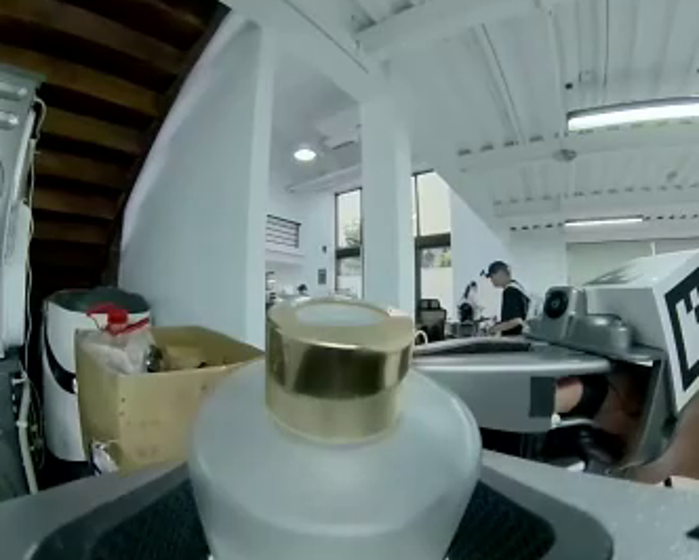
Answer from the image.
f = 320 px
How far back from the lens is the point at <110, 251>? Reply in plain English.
Maybe 2247 millimeters.
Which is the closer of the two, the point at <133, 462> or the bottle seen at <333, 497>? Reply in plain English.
The bottle seen at <333, 497> sits closer.
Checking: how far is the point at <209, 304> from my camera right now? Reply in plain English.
Depth: 1344 millimeters.
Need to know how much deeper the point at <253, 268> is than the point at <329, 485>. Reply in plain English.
Approximately 1172 millimeters.
